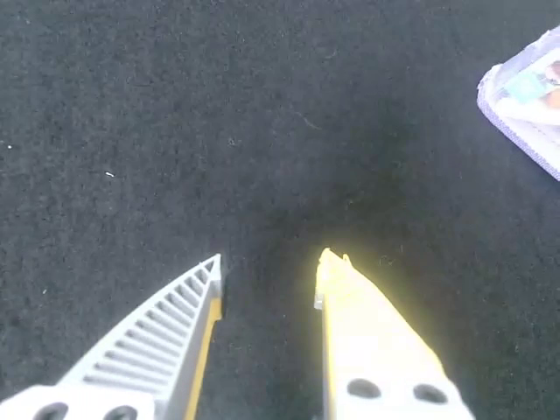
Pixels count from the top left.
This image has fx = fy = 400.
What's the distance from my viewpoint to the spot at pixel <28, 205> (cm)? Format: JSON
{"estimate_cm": 18.5}
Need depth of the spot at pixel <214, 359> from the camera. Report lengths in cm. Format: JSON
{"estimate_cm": 18.4}
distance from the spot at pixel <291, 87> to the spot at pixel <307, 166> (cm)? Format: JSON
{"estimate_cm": 4.5}
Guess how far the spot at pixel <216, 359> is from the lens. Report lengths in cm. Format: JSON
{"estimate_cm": 18.4}
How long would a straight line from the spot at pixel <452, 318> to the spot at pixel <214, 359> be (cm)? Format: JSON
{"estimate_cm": 12.1}
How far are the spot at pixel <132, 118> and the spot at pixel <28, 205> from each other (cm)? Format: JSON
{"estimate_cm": 6.3}
